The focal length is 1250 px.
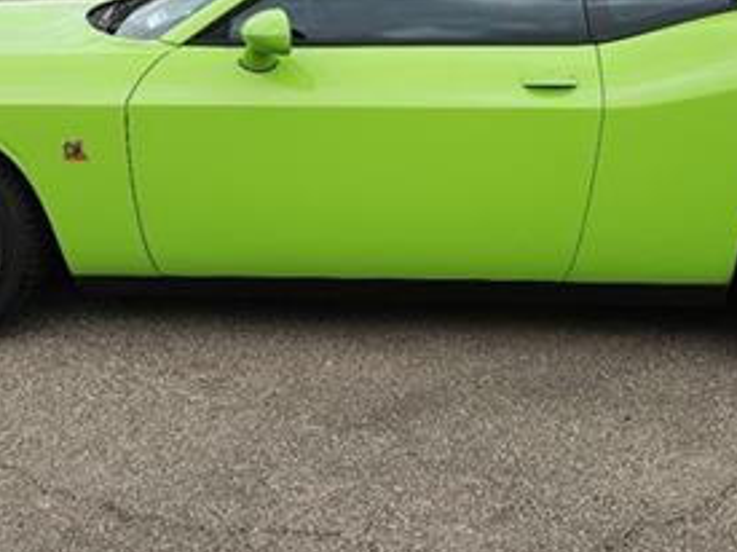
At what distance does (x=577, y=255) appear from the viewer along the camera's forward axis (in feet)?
12.5

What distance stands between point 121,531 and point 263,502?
0.35 meters

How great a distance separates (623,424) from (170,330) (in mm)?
1542

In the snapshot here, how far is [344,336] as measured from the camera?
4.14 m

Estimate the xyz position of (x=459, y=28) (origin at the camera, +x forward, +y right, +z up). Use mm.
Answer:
(3775, 278, 756)

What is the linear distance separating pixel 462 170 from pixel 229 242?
0.76m

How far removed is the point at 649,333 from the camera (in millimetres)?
4181

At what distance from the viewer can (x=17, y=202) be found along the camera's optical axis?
393 centimetres

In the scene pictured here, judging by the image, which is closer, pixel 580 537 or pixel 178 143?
pixel 580 537

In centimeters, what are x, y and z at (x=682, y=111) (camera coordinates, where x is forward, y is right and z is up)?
(362, 92, 48)

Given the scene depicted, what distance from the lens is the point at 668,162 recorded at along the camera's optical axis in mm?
3653

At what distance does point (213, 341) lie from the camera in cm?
411

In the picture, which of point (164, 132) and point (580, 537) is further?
point (164, 132)

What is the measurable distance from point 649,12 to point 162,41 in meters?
1.50

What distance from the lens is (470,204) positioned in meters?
3.74

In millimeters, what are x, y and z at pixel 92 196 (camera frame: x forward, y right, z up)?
(3879, -844, 245)

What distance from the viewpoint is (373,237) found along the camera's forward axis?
3823 mm

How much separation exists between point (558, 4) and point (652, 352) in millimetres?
1158

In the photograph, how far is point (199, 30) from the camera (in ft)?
12.6

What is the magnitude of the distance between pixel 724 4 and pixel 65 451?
231cm

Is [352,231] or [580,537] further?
[352,231]
